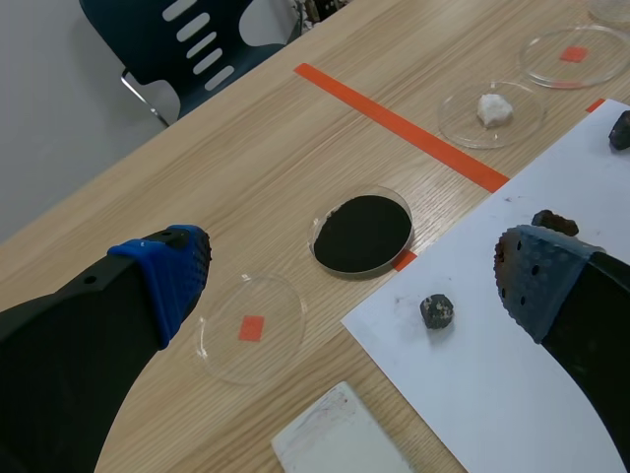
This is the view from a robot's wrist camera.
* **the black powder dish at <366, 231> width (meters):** 0.086
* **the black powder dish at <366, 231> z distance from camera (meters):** 0.322
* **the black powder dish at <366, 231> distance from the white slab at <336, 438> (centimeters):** 15.9
